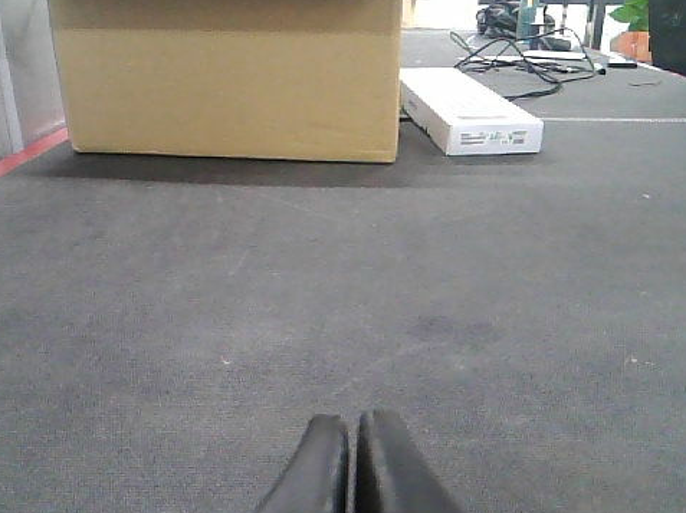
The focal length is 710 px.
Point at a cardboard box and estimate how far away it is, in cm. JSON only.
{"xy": [230, 63], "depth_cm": 93.2}
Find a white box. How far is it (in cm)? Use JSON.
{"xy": [472, 111], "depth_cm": 109.6}
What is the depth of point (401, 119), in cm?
126.9
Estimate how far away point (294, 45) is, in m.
0.92
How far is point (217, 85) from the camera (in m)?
0.95
